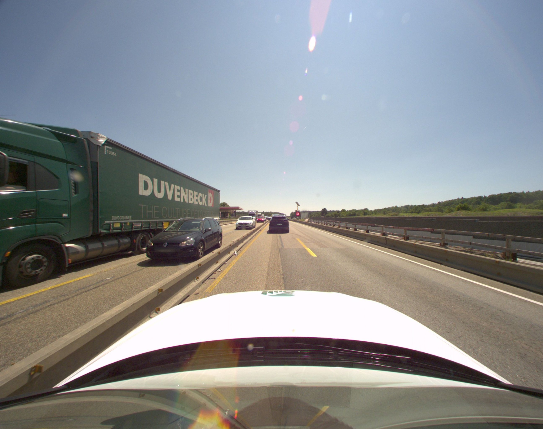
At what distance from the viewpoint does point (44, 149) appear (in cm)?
482

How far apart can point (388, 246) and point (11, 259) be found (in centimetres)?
1231

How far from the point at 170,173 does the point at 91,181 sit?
4579mm

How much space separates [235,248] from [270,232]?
894 cm

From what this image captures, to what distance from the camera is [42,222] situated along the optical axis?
4.74m

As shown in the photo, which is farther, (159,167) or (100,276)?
(159,167)

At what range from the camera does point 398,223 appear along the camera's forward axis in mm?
60117

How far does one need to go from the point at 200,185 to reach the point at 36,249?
10524mm

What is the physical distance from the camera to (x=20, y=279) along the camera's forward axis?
435 centimetres

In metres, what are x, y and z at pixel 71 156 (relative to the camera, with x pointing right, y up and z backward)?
(-5.54, 1.52, -5.53)

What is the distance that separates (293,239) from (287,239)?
1.86 ft

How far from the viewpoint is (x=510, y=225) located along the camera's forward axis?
3097 centimetres

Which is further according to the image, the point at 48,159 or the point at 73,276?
the point at 73,276

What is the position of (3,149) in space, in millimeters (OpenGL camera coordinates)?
(-5511, 1287, -4118)

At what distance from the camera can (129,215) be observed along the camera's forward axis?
24.6 ft

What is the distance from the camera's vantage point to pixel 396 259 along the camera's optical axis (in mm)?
7019

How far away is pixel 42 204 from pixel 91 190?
1.47m

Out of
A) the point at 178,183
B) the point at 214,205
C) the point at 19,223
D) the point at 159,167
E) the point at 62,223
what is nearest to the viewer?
the point at 19,223

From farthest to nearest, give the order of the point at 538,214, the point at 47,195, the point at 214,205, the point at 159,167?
the point at 538,214 > the point at 214,205 > the point at 159,167 > the point at 47,195

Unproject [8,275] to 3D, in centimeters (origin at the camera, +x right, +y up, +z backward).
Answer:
(-556, -129, -423)

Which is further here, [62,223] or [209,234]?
[209,234]

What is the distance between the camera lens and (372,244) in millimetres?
11168

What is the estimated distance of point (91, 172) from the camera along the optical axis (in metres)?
6.07
